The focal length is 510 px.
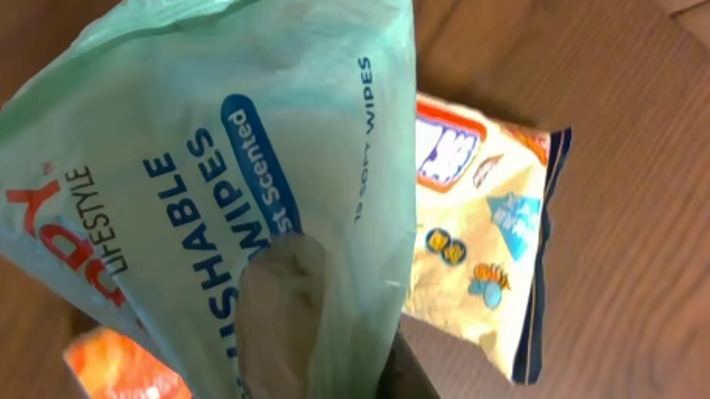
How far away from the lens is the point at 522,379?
0.727 feet

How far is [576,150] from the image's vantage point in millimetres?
304

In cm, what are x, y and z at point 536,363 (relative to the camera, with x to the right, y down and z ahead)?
(7.6, 7.0, 22.6)

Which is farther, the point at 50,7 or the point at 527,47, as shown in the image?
the point at 527,47

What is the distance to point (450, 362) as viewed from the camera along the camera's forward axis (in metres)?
0.280

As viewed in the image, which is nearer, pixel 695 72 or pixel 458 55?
pixel 458 55

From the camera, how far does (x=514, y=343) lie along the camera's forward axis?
8.72 inches

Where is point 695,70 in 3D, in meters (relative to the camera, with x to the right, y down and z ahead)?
(0.204, -0.078, 0.327)

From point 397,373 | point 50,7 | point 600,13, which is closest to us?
point 397,373

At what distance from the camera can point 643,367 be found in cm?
30.9

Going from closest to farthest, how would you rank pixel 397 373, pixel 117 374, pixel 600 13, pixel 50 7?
pixel 397 373
pixel 117 374
pixel 50 7
pixel 600 13

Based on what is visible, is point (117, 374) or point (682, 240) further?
point (682, 240)

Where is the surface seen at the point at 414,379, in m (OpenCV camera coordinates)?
(0.008, 0.026, 0.074)

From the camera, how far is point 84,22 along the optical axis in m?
0.237

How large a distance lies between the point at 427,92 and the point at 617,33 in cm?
12.6

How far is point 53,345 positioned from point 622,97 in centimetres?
33.8

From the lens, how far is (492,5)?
294 mm

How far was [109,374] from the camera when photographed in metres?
0.208

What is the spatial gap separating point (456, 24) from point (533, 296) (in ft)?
0.502

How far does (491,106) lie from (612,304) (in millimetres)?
132

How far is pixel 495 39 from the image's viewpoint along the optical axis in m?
0.294

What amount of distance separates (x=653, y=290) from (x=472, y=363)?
11.8 centimetres
